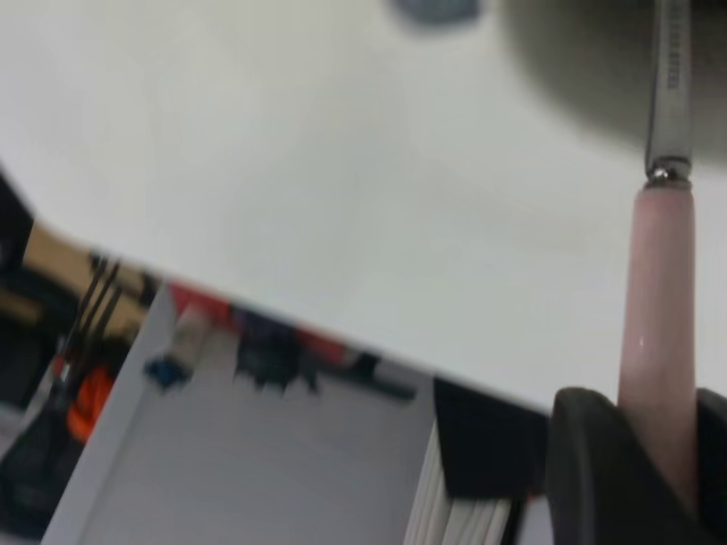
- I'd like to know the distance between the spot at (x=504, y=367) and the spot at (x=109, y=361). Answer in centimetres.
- 319.1 cm
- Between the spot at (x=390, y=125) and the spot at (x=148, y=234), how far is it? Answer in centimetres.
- 30.6 cm
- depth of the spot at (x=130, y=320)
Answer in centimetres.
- The depth is 356.9 cm.
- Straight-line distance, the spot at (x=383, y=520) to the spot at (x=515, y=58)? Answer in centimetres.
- 134.6 cm
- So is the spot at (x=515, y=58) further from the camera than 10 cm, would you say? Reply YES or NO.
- YES
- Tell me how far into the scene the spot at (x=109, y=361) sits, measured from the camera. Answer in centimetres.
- 342.6 cm, roughly.
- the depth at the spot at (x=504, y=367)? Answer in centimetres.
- About 57.1 cm from the camera.
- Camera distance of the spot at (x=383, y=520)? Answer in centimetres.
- Maybe 147.0 cm.
